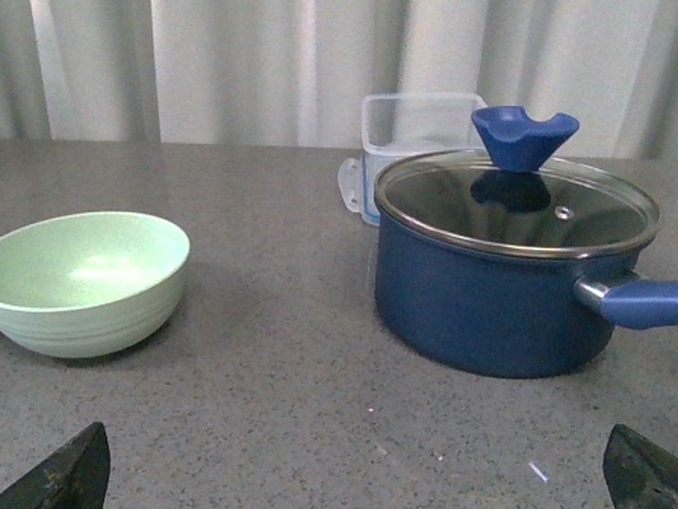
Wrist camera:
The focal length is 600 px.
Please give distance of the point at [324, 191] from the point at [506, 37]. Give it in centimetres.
~29.4 centimetres
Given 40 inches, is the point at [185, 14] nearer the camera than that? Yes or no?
Yes
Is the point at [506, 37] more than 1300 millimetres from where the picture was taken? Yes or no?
No
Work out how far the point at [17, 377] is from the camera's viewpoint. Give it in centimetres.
~35.0 centimetres
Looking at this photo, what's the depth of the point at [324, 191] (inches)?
~25.8 inches
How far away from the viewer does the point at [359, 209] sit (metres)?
~0.607 metres
